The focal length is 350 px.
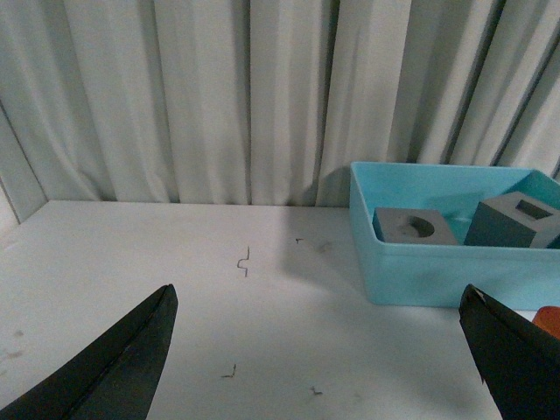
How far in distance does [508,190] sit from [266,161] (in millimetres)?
423

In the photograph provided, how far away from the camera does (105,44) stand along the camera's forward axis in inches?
19.64

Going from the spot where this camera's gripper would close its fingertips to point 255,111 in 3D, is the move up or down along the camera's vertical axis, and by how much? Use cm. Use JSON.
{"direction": "up", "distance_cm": 18.6}

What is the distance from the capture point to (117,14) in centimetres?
48.1

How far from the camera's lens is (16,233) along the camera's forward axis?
0.57 m

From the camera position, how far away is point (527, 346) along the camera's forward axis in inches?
2.97

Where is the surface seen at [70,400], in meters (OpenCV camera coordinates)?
(-0.036, 0.032, 0.060)

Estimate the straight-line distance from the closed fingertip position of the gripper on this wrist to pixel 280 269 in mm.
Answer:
414

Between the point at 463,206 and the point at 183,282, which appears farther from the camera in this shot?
the point at 463,206

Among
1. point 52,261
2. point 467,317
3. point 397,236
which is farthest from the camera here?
point 52,261

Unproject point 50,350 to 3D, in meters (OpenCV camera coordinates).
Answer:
(-0.259, 0.152, 0.390)

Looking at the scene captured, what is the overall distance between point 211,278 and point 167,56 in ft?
1.08

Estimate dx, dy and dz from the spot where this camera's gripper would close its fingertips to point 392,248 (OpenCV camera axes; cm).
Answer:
(11.7, 1.5, 28.9)

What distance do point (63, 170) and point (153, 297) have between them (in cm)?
64.6

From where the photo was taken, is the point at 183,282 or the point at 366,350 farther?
the point at 183,282

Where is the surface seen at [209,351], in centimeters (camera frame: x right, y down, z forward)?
(-7.9, 15.3, 39.2)

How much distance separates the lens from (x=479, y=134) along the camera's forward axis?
570mm

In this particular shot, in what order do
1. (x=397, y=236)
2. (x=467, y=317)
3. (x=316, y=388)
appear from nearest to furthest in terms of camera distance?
(x=467, y=317) < (x=316, y=388) < (x=397, y=236)

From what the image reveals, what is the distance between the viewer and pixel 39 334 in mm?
408

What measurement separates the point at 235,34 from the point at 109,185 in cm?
36.0

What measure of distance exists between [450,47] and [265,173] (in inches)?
13.54

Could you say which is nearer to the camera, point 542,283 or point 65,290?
point 542,283

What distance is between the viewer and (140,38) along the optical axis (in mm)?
506

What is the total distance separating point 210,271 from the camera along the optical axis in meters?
0.51

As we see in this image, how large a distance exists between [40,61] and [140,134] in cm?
17.2

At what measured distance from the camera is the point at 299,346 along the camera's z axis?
399 millimetres

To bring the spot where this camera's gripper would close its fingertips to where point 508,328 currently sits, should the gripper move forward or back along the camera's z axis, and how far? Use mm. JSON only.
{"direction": "back", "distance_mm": 21}
